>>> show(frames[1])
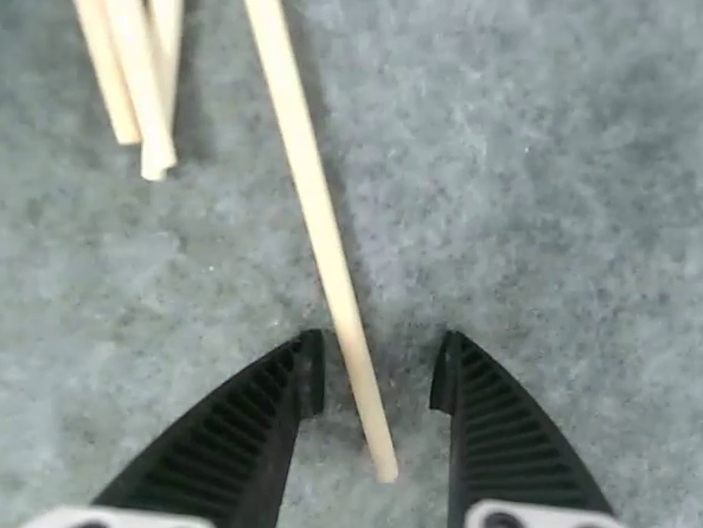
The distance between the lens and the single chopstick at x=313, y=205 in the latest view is 122mm.
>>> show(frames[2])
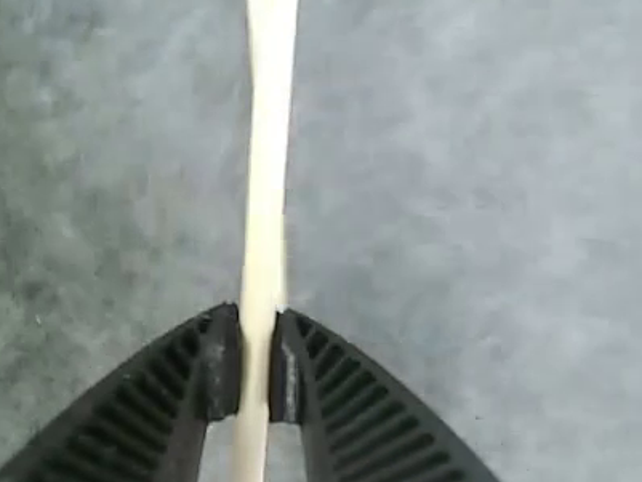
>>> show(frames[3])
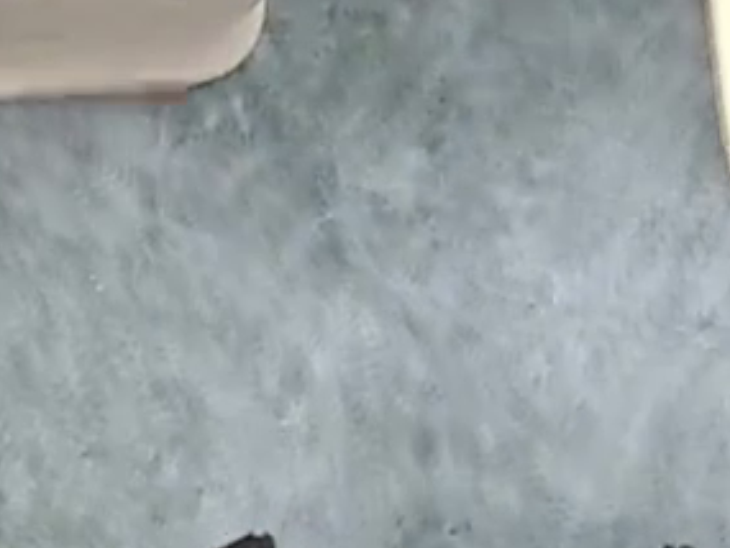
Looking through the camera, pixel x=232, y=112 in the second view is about 242mm away.
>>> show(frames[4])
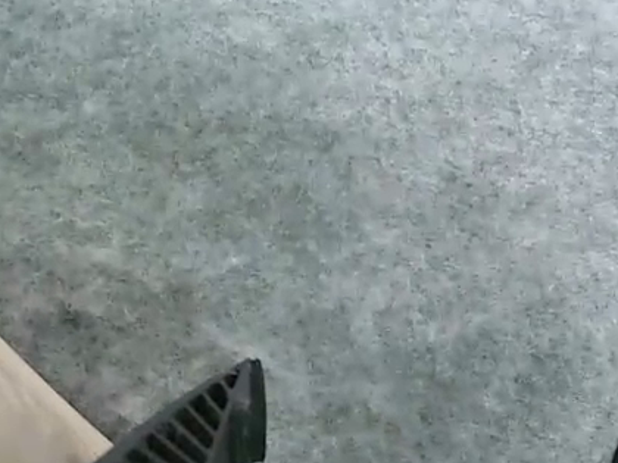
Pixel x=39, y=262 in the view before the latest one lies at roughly 209mm from the camera.
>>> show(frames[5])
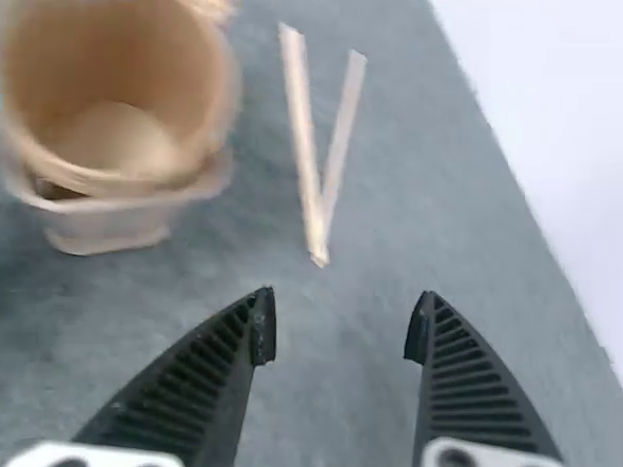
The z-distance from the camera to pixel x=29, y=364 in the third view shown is 205mm.
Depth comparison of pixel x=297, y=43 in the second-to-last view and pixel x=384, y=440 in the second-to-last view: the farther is pixel x=297, y=43 in the second-to-last view.
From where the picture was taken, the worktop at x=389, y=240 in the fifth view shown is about 412mm away.
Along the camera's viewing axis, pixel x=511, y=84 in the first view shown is 128mm out.
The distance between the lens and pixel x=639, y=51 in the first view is 132mm.
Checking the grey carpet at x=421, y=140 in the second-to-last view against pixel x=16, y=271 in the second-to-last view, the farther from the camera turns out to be the grey carpet at x=421, y=140 in the second-to-last view.
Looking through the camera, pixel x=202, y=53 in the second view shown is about 235mm away.
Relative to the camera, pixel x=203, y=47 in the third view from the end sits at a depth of 212mm.
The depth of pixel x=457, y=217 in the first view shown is 136mm.
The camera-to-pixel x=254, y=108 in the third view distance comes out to 231mm.
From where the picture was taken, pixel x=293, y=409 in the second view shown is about 118mm away.
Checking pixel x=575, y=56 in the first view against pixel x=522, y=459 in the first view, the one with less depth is pixel x=522, y=459 in the first view.
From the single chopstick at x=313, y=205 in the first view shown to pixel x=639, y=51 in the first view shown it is 88mm.
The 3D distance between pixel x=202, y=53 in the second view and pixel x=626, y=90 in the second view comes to 203mm.
